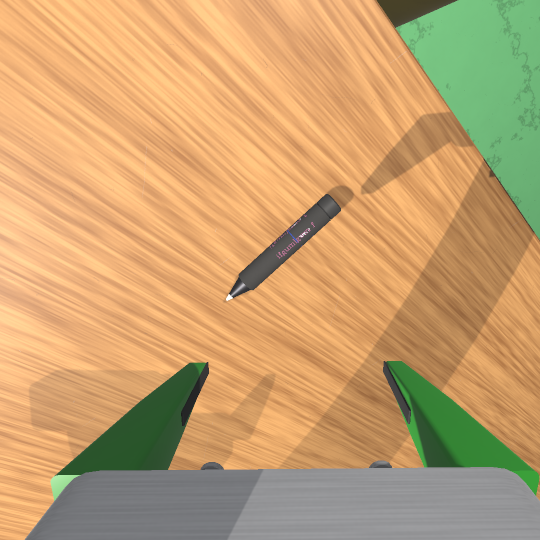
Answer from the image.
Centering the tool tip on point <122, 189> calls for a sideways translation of 0.10 meters left.
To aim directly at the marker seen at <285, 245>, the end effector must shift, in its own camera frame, up.
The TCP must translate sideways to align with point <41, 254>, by 0.16 meters left.
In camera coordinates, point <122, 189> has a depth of 0.21 meters.
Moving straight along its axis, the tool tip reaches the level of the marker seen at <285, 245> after 0.10 meters.
